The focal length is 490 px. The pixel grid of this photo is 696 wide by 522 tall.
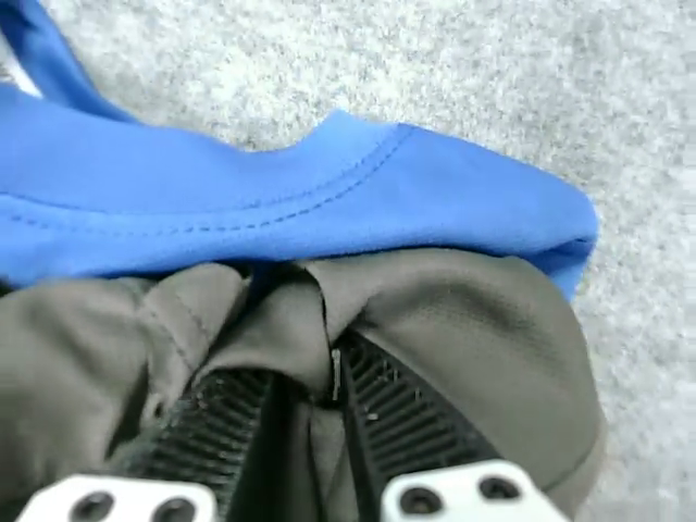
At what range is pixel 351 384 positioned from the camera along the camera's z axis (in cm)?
10.3

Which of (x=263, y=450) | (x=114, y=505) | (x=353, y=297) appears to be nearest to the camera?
(x=114, y=505)

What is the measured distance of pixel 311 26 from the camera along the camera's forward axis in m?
0.144

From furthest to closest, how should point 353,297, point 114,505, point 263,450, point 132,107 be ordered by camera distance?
point 132,107 > point 353,297 > point 263,450 > point 114,505

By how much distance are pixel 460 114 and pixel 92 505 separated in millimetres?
127

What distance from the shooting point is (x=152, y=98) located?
0.464ft

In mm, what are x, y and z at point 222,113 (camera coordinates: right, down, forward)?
(-33, -40, 142)

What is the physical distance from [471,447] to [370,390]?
0.024 metres

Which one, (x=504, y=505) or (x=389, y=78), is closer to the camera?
(x=504, y=505)

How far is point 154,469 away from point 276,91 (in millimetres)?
104

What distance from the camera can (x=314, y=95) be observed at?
0.143m

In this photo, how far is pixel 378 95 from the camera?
0.144 m

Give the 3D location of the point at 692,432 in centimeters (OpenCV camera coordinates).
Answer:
(10.2, 5.1, 14.1)

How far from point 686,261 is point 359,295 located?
101 millimetres

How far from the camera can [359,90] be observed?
14.3cm

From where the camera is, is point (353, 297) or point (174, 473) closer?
point (174, 473)

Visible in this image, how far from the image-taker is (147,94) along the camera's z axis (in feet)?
0.465

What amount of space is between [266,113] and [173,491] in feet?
0.337

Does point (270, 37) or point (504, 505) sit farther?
point (270, 37)

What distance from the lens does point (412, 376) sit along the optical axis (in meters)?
0.104

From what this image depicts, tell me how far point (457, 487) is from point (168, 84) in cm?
12.6

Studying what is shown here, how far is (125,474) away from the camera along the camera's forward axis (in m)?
0.077

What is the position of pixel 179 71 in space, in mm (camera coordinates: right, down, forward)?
(-45, -52, 142)
